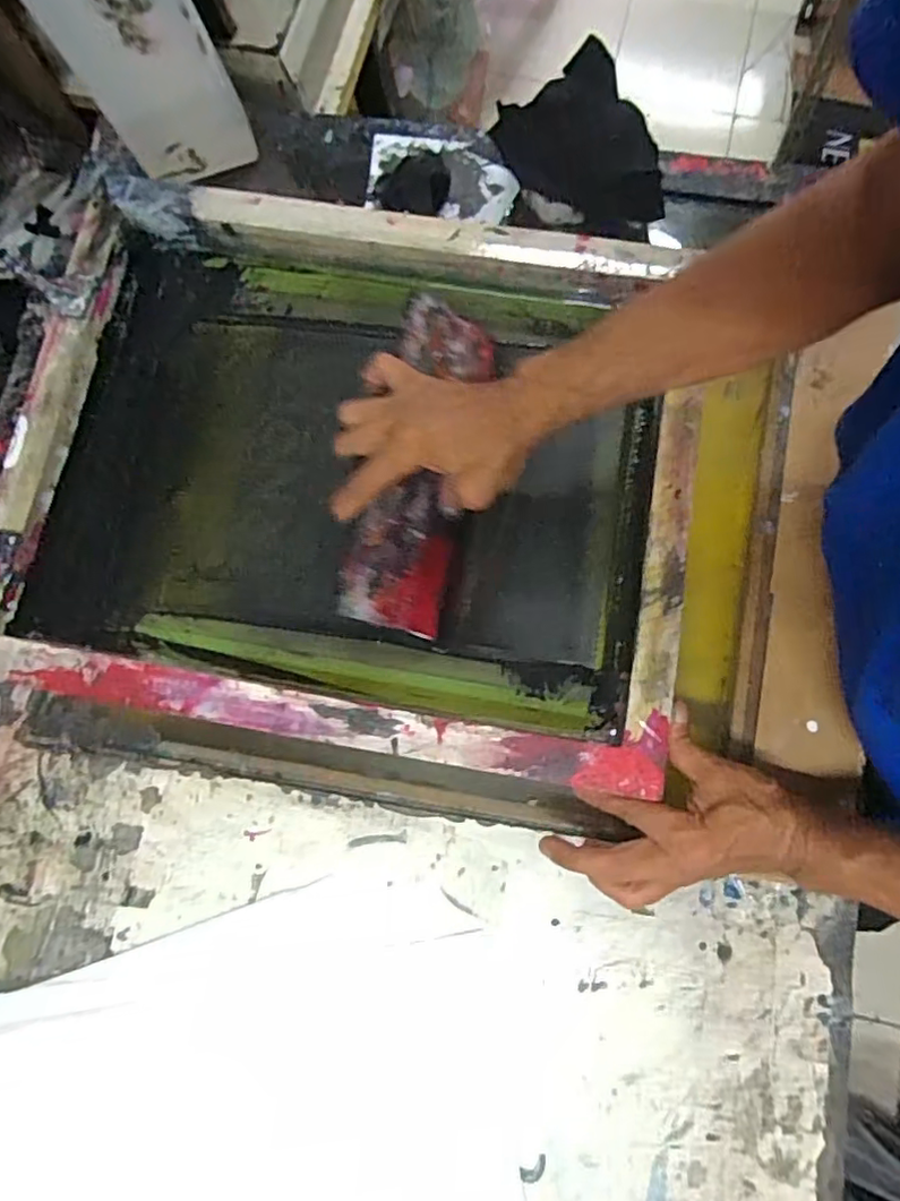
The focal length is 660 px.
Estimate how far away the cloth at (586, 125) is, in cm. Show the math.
Opposite edges: (541, 88), (641, 237)
Real span ≈ 14.7 cm
Span in the image = √((641 − 541)² + (237 − 88)²) = 179 px
Distance from the camera = focal length × real span ÷ span in the image = 660 × 14.7 ÷ 179 = 54.2 cm
